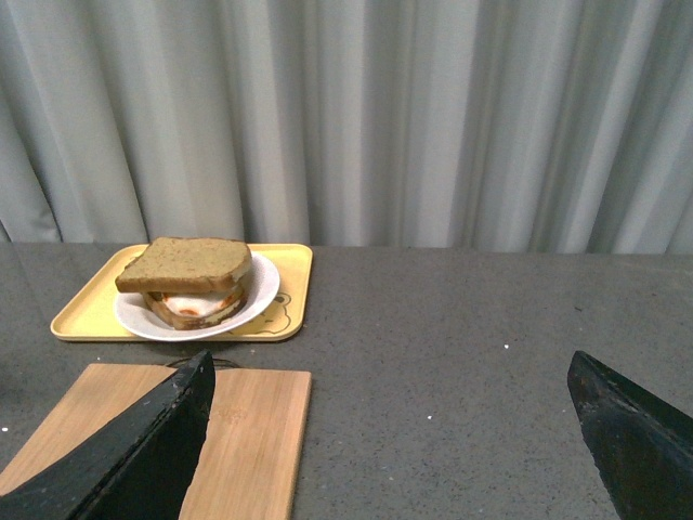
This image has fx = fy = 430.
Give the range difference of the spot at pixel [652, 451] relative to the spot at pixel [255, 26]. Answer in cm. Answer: -48.5 cm
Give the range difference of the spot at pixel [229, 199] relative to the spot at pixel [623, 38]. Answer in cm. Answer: 13.8 cm
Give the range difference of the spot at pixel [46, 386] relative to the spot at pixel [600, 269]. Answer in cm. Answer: -20.0 cm
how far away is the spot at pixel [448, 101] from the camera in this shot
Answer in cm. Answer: 61.6 cm
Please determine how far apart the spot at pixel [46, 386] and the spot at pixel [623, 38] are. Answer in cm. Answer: 80.9 cm
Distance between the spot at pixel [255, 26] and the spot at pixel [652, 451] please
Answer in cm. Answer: 62.1 cm
